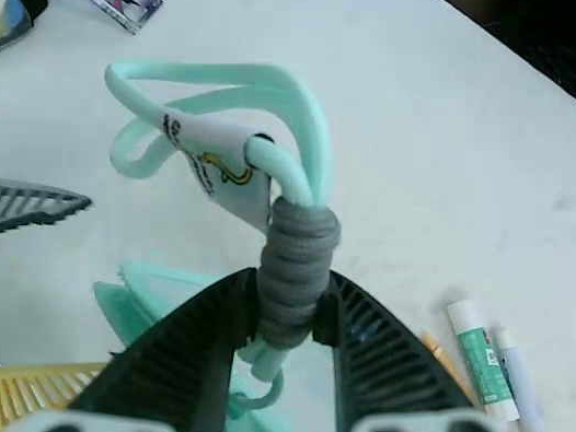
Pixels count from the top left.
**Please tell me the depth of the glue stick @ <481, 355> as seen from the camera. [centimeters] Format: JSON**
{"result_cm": 34.8}

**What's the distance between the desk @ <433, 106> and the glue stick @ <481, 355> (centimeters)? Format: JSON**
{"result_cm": 22.0}

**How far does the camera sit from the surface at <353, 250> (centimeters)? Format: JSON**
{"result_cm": 38.3}

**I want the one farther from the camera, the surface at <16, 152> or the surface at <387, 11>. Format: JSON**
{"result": "surface at <387, 11>"}

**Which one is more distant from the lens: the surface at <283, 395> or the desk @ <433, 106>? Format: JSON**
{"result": "desk @ <433, 106>"}

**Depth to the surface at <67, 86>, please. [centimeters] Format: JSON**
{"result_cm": 42.1}

